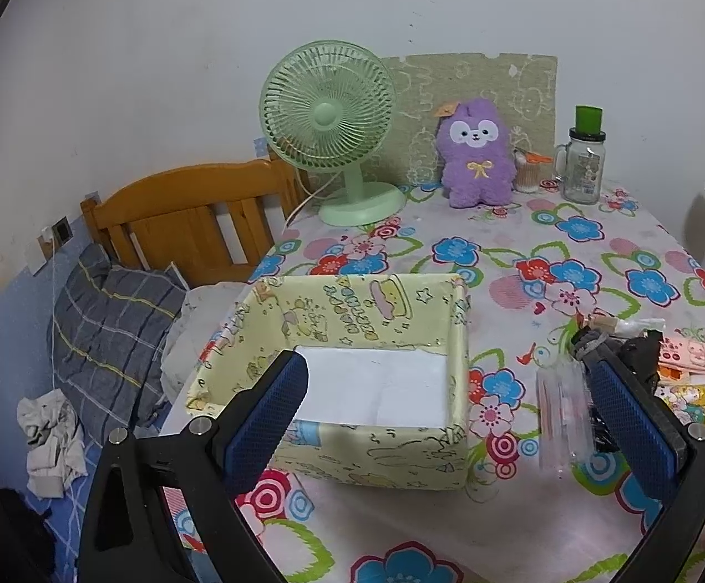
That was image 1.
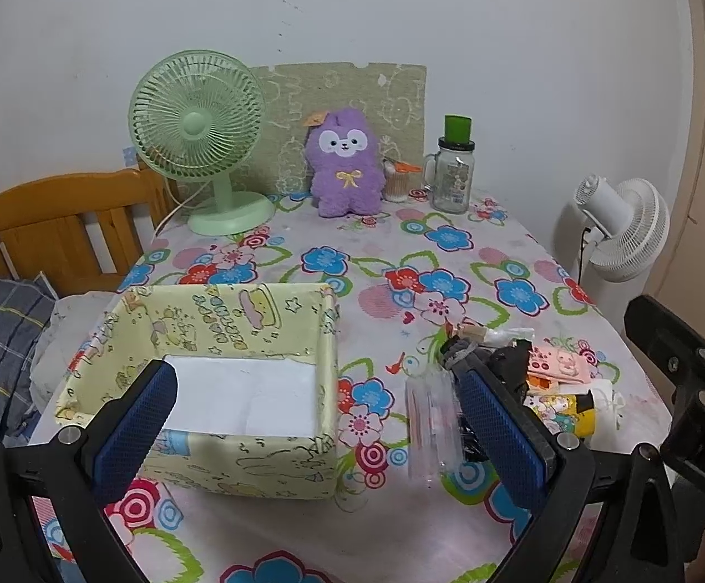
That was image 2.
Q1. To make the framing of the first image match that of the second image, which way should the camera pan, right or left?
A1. right

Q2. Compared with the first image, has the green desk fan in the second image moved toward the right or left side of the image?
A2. left

